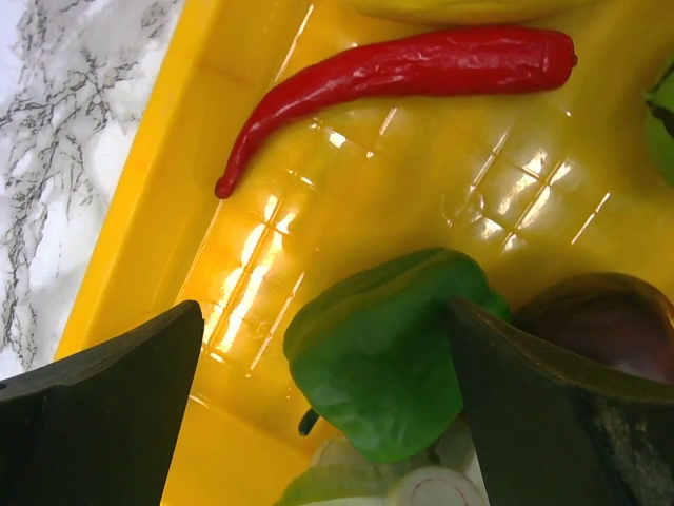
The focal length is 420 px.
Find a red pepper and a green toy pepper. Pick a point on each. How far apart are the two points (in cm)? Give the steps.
Red pepper: pixel (486, 60), depth ≈ 15.0 cm
Green toy pepper: pixel (365, 348), depth ≈ 14.3 cm
Difference across the image ≈ 11.3 cm
Depth difference = 15.0 - 14.3 = 0.7 cm
Straight-line distance = √(difference across the image² + depth difference²) = √(11.3² + 0.7²) = 11.3 cm
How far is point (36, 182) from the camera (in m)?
0.223
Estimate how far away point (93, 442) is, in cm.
8.4
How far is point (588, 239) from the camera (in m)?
0.189
